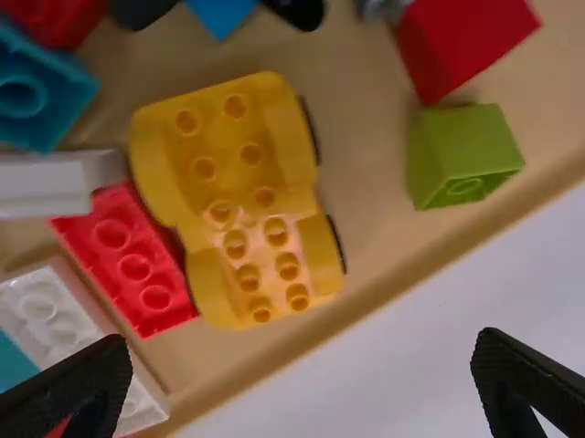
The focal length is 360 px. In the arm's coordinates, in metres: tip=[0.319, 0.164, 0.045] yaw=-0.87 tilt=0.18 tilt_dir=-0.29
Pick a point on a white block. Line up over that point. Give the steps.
White block: at (69, 319)
Where the gripper would land: (284, 271)
Gap right in the picture: about -0.088 m
Gap up in the picture: about -0.022 m
Picture right, in the arm's axes = (cos(yaw), sin(yaw)) = (cos(-0.87), sin(-0.87)) = (0.645, -0.764)
Picture up, in the arm's axes = (-sin(yaw), cos(yaw)) = (0.764, 0.645)
Move = gap right * picture right + gap up * picture up = -0.088 * (0.645, -0.764) + (-0.022) * (0.764, 0.645) = (-0.074, 0.053) m
Goal = tip + move = (0.319, 0.164) + (-0.074, 0.053) = (0.245, 0.217) m
Distance to move = sqrt((-0.074)^2 + 0.053^2) = 0.091 m
Lined up to begin with (within 0.02 m)? 0.091 >= 0.02, so no
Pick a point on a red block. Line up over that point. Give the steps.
Red block: at (457, 41)
Where the gripper would land: (284, 271)
Gap right in the picture: about 0.058 m
Gap up in the picture: about 0.079 m
Picture right, in the arm's axes = (cos(yaw), sin(yaw)) = (cos(-0.87), sin(-0.87)) = (0.645, -0.764)
Picture up, in the arm's axes = (-sin(yaw), cos(yaw)) = (0.764, 0.645)
Move = gap right * picture right + gap up * picture up = 0.058 * (0.645, -0.764) + 0.079 * (0.764, 0.645) = (0.098, 0.007) m
Goal = tip + move = (0.319, 0.164) + (0.098, 0.007) = (0.417, 0.171) m
Distance to move = sqrt(0.098^2 + 0.007^2) = 0.098 m
Lined up to begin with (within 0.02 m)? 0.098 >= 0.02, so no
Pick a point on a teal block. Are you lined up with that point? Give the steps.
Teal block: at (41, 91)
Where the gripper would land: (284, 271)
Gap right in the picture: about -0.072 m
Gap up in the picture: about 0.066 m
Picture right, in the arm's axes = (cos(yaw), sin(yaw)) = (cos(-0.87), sin(-0.87)) = (0.645, -0.764)
Picture up, in the arm's axes = (-sin(yaw), cos(yaw)) = (0.764, 0.645)
Move = gap right * picture right + gap up * picture up = -0.072 * (0.645, -0.764) + 0.066 * (0.764, 0.645) = (0.004, 0.098) m
Goal = tip + move = (0.319, 0.164) + (0.004, 0.098) = (0.323, 0.262) m
Distance to move = sqrt(0.004^2 + 0.098^2) = 0.098 m
Lined up (within 0.02 m)? 0.098 >= 0.02, so no
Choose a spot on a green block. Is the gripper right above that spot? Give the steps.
Green block: at (462, 155)
Where the gripper would land: (284, 271)
Gap right in the picture: about 0.068 m
Gap up in the picture: about 0.042 m
Picture right, in the arm's axes = (cos(yaw), sin(yaw)) = (cos(-0.87), sin(-0.87)) = (0.645, -0.764)
Picture up, in the arm's axes = (-sin(yaw), cos(yaw)) = (0.764, 0.645)
Move = gap right * picture right + gap up * picture up = 0.068 * (0.645, -0.764) + 0.042 * (0.764, 0.645) = (0.076, -0.025) m
Goal = tip + move = (0.319, 0.164) + (0.076, -0.025) = (0.395, 0.139) m
Distance to move = sqrt(0.076^2 + (-0.025)^2) = 0.080 m
Lined up (within 0.02 m)? 0.080 >= 0.02, so no
